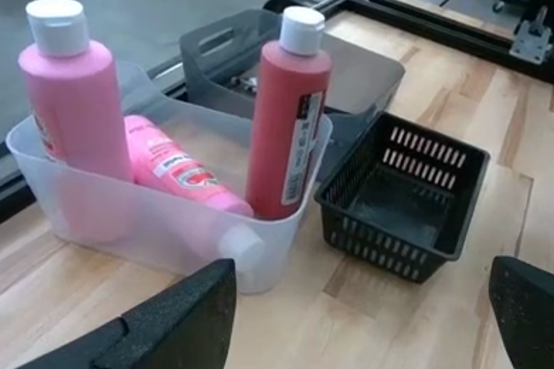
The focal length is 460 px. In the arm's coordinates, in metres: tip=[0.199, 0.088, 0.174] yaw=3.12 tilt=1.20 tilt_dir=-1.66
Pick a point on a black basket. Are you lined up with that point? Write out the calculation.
Black basket: at (411, 199)
Going straight down, the gripper lands: below the image
Gap right in the image ~ 0.103 m
Gap up in the image ~ 0.250 m
Image right, in the arm's axes = (cos(yaw), sin(yaw)) = (cos(3.12), sin(3.12)) = (-1.000, 0.022)
Image up, in the arm's axes = (-sin(yaw), cos(yaw)) = (-0.022, -1.000)
Move = gap right * image right + gap up * image up = 0.103 * (-1.000, 0.022) + 0.250 * (-0.022, -1.000) = (-0.108, -0.248) m
Goal = tip + move = (0.199, 0.088) + (-0.108, -0.248) = (0.091, -0.160) m
Distance to move = sqrt((-0.108)**2 + (-0.248)**2) = 0.270 m
Lined up (within 0.02 m)? 0.270 >= 0.02, so no
